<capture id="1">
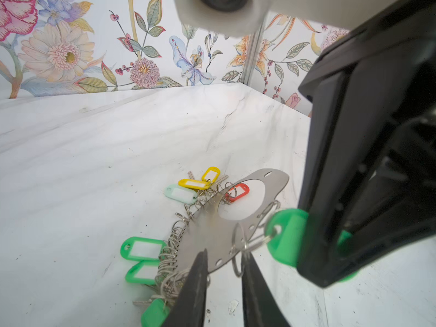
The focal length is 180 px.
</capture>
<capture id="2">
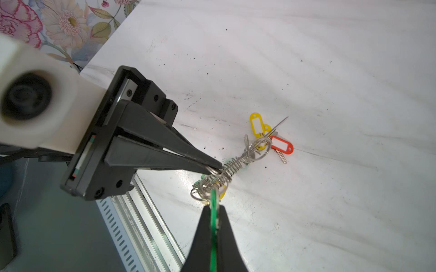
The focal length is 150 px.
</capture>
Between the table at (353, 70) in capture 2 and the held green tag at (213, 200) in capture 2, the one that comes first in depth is the held green tag.
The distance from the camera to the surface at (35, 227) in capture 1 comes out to 21 centimeters.
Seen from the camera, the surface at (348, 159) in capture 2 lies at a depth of 26 centimeters.
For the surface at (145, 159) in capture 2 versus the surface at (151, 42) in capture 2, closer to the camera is the surface at (145, 159) in capture 2.
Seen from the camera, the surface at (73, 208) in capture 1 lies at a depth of 23 centimeters.
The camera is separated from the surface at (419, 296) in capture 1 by 22 centimeters.
